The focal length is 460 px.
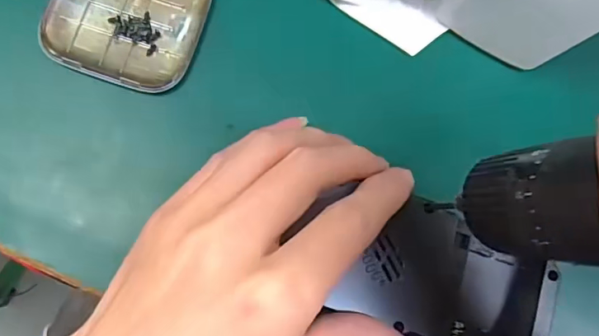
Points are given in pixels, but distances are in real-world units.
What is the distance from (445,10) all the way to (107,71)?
0.538ft

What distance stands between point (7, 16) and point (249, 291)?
203 millimetres

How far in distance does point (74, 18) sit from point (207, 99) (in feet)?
0.414

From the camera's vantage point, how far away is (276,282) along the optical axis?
14.0 centimetres

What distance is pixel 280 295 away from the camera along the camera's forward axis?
0.138 meters

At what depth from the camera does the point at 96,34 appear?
0.209 meters

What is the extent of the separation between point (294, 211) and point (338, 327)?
5.0 centimetres

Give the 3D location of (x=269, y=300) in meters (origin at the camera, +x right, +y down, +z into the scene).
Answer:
(-0.010, 0.038, 0.137)

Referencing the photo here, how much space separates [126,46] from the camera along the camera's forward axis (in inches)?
8.30

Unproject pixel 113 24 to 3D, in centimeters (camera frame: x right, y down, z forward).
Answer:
(-9.1, -7.0, 21.1)

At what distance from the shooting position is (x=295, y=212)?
0.566 feet

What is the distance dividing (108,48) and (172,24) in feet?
0.108

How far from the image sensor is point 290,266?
148 millimetres

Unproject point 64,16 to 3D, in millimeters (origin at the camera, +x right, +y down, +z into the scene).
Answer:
(-112, -73, 203)

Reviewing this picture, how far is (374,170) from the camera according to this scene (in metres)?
0.202

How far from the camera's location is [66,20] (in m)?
0.204

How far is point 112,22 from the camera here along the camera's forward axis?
0.691ft
